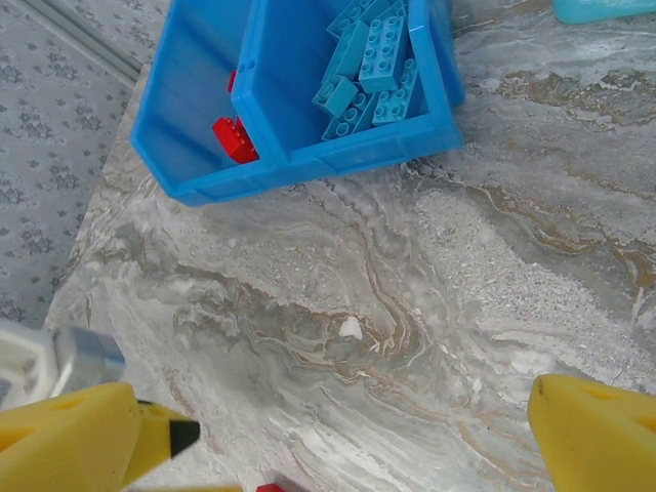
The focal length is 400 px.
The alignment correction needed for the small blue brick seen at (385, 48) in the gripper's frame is forty-nine millimetres right and eighty millimetres up.
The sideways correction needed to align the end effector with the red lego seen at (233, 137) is one hundred six millimetres left.
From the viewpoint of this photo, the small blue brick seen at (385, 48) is three hundred forty-five millimetres away.
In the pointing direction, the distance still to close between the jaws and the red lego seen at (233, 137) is three hundred eighty-one millimetres.
